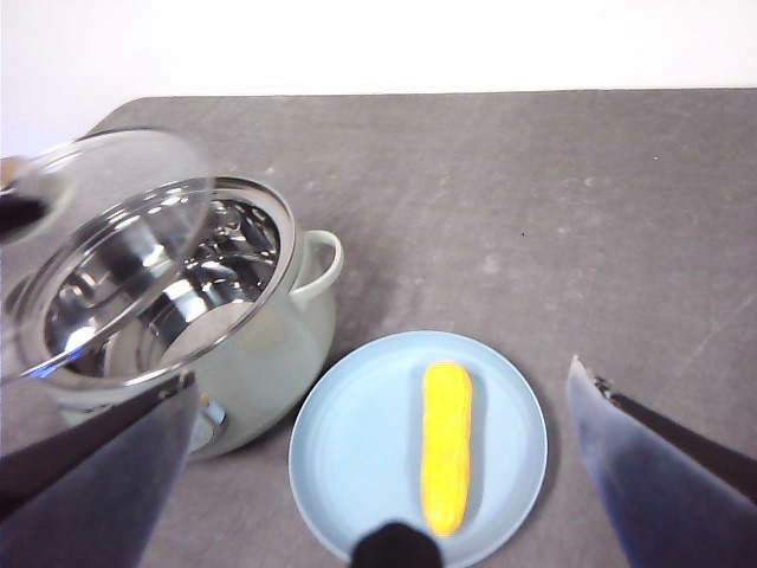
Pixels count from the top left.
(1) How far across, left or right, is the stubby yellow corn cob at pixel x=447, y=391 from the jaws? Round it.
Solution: 5 cm to the right
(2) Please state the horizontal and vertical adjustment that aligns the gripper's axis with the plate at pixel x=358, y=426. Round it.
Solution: 2 cm to the left, then 20 cm down
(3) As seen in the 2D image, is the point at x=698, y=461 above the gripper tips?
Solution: no
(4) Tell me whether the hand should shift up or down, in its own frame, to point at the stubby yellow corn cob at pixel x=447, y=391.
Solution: down
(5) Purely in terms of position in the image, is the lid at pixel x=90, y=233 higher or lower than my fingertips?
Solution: higher
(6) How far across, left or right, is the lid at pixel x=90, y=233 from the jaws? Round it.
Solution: 26 cm to the left
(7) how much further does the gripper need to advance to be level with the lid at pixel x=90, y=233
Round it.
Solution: ~34 cm
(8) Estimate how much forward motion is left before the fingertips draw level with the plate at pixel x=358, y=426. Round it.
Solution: ~26 cm
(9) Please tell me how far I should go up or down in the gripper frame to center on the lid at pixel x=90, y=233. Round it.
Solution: 6 cm down
